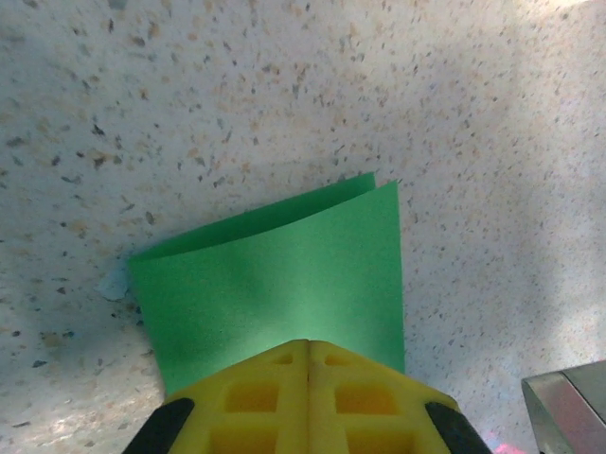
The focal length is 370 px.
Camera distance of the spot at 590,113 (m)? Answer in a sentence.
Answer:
The estimated depth of the spot at 590,113 from the camera is 0.26m.
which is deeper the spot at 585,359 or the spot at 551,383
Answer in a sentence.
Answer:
Between the spot at 585,359 and the spot at 551,383, the more distant from the lens is the spot at 585,359.
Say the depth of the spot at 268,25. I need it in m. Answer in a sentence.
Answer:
The picture puts the spot at 268,25 at a depth of 0.11m.
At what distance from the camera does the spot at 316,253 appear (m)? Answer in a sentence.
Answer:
Seen from the camera, the spot at 316,253 lies at a depth of 0.13m.
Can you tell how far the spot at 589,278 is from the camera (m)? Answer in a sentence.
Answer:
The camera is separated from the spot at 589,278 by 0.31m.
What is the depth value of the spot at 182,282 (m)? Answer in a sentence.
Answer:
Judging by eye, the spot at 182,282 is 0.10m from the camera.
